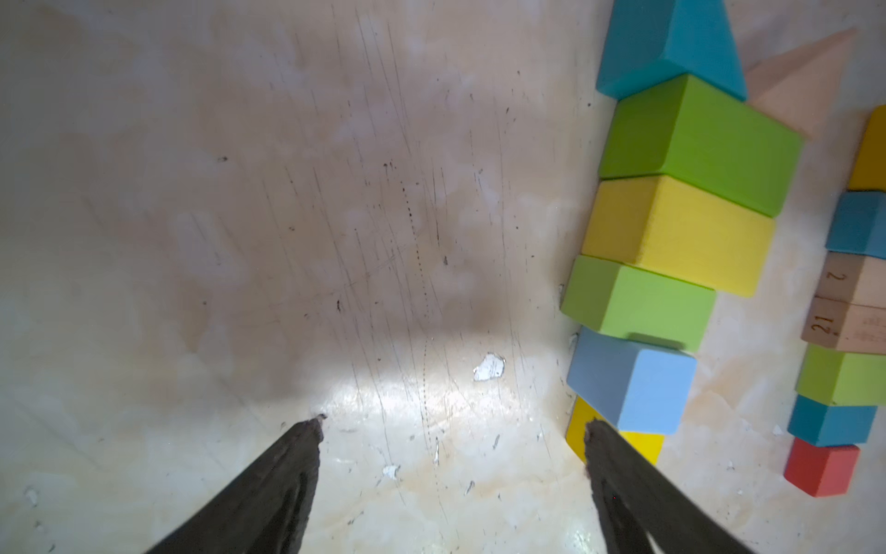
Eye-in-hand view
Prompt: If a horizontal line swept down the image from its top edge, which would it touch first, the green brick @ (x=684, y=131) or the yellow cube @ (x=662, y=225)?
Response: The green brick.

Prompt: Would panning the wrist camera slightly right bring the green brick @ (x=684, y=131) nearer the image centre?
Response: Yes.

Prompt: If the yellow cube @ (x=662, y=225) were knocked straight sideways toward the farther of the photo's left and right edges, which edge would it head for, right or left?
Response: Left.

